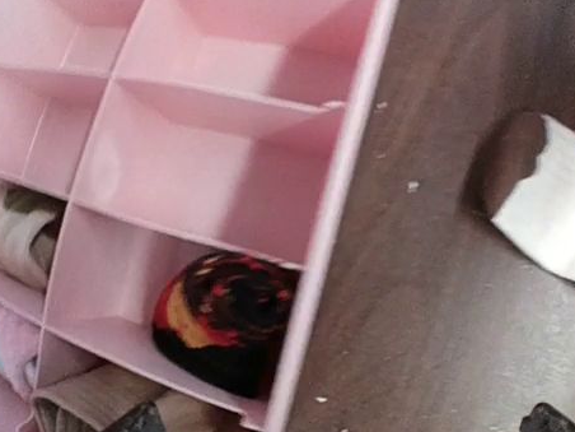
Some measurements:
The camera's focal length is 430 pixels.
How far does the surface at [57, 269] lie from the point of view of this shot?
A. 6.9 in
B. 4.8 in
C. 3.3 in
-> A.
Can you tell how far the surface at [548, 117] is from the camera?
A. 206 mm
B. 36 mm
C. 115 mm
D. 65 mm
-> A.
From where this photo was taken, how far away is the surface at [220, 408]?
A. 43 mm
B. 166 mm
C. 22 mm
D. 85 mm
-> B.
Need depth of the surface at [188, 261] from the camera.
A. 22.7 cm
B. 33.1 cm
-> A.
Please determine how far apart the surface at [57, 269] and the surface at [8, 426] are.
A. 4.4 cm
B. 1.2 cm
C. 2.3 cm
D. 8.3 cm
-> D.
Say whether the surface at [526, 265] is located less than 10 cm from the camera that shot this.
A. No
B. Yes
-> A.
